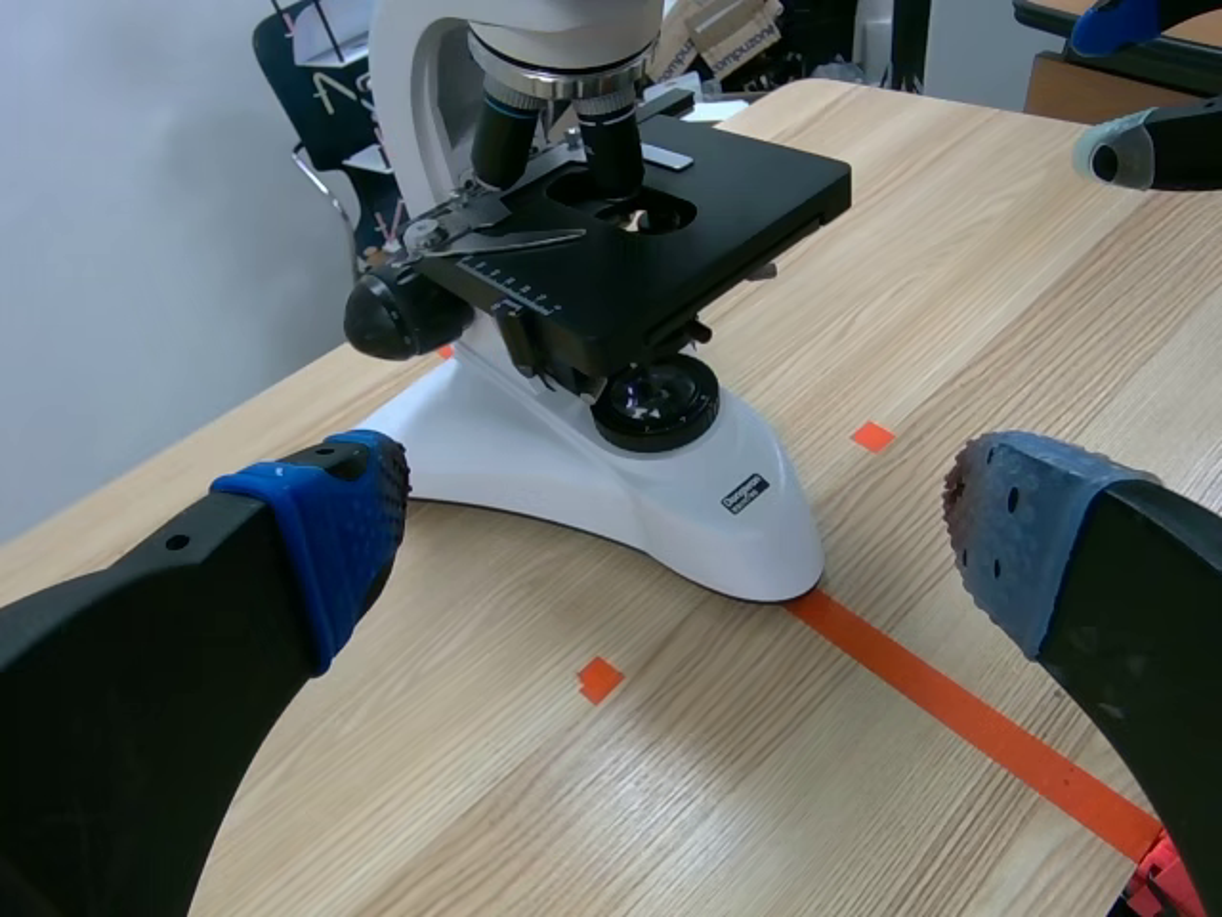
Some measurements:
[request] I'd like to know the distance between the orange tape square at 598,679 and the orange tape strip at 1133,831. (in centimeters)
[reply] 22.6
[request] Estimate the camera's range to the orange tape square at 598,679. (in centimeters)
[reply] 36.9
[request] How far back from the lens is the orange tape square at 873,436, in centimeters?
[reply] 44.6
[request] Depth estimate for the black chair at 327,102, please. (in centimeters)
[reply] 119.2
